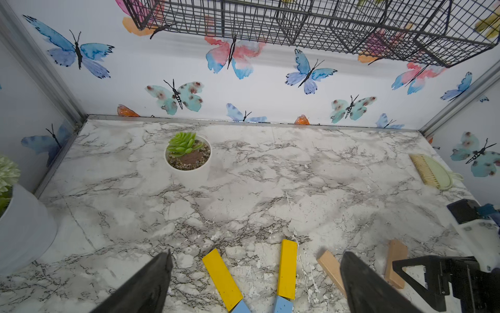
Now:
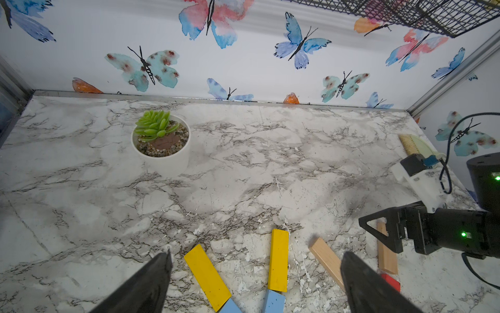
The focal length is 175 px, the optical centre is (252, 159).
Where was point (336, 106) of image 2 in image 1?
[345, 126]
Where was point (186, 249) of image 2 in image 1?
[204, 253]
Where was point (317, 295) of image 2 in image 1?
[325, 306]
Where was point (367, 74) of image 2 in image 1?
[374, 97]
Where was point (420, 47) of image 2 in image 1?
[424, 72]
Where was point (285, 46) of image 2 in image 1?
[295, 75]
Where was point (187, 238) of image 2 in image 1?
[205, 243]
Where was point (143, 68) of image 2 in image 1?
[174, 96]
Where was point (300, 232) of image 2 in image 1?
[308, 244]
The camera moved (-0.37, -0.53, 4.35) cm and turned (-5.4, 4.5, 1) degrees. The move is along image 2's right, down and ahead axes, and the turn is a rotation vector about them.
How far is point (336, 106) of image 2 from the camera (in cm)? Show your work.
In image 1: (345, 126)
Lens distortion: small
Corrected for the turn = (345, 126) rotated by (5.4, -4.5, -1) degrees = (329, 109)
Parallax in x = 329 - 336 = -7 px, too small to triangulate
Depth ≈ 59.2 cm
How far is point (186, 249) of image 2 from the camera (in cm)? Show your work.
In image 1: (204, 253)
Lens distortion: small, but non-square pixels can throw off triangulation
Depth ≈ 29.7 cm
